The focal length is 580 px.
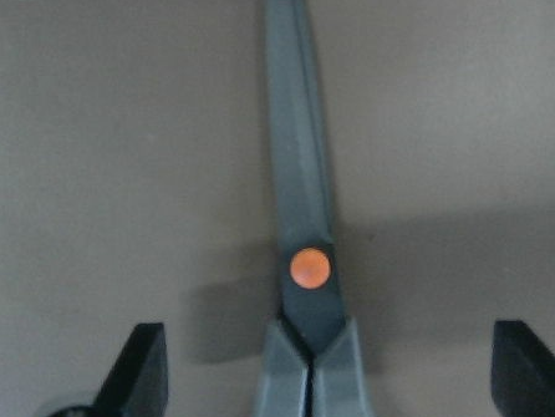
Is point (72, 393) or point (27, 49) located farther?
point (72, 393)

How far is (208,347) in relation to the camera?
0.530ft

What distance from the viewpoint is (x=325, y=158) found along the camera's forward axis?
0.490 ft

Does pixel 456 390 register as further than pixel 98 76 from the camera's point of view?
Yes

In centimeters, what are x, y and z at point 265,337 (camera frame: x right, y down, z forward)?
(-0.3, 3.5, 16.1)

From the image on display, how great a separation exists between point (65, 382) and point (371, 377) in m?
0.084

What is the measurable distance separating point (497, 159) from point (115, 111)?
9.9 cm

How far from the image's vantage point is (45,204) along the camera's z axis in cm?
15.1

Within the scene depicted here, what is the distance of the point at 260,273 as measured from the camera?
157 millimetres

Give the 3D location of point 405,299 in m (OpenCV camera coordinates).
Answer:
(0.035, 0.025, 0.159)

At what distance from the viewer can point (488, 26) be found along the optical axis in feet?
0.466

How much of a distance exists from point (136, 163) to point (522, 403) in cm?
10.4

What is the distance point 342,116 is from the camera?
0.482 ft

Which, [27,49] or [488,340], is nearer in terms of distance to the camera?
[27,49]

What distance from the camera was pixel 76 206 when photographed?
0.497ft

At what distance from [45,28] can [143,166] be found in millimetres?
41

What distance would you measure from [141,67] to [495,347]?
0.106 m

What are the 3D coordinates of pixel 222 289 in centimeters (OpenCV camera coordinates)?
(-1.5, 2.2, 15.8)

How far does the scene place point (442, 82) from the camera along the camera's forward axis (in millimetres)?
145

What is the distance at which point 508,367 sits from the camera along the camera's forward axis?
12.5 centimetres

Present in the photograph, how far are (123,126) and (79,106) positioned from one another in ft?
0.039
